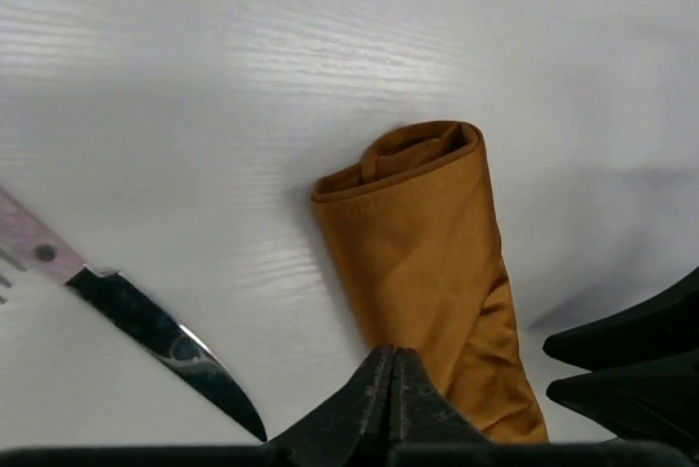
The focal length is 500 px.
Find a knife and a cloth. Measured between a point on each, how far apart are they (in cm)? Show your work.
Knife: pixel (109, 292), depth ≈ 19.9 cm
Cloth: pixel (406, 220), depth ≈ 21.7 cm
Offset across the image ≈ 12.2 cm
Depth offset = 21.7 − 19.9 = 1.8 cm
Straight-line distance = √(offset across the image² + depth offset²) = √(12.2² + 1.8²) = 12.3 cm
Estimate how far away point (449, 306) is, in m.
0.255
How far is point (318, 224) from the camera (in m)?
0.237
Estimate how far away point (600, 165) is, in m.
0.325
